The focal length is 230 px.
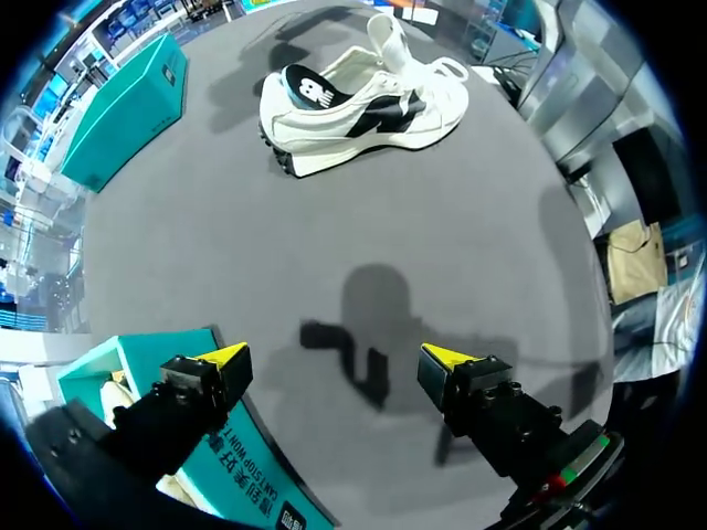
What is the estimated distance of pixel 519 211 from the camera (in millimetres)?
258

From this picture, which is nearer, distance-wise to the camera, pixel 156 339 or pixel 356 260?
pixel 156 339

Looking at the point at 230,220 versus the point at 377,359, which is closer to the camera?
the point at 377,359

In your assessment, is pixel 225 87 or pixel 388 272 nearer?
pixel 388 272

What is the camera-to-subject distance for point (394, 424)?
0.721 ft

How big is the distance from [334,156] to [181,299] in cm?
26.6

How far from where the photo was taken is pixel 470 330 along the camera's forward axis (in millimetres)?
235

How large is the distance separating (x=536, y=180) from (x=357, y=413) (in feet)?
1.391

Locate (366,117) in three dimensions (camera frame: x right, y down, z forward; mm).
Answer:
(20, -151, 205)

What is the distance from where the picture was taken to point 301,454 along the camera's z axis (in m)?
0.214

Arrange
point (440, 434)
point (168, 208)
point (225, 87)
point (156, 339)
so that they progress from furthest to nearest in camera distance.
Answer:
point (225, 87), point (168, 208), point (440, 434), point (156, 339)

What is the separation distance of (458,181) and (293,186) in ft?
0.695

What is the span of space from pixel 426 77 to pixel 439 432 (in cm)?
42.2

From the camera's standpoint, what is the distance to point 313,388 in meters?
0.230

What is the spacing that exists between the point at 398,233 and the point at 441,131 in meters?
0.155

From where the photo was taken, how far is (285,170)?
26.8 centimetres

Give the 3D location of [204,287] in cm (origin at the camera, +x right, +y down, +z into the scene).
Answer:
(-17.5, 2.9, 25.1)

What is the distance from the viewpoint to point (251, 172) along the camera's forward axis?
275mm

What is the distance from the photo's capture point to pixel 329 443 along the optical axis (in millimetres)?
217

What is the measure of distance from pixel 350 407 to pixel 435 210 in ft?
0.816

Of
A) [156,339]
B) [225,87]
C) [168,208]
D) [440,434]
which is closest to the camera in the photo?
[156,339]

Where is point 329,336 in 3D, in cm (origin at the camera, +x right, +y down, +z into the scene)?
(-1.8, 7.6, 23.9)

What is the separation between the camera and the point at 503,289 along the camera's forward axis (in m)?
0.241
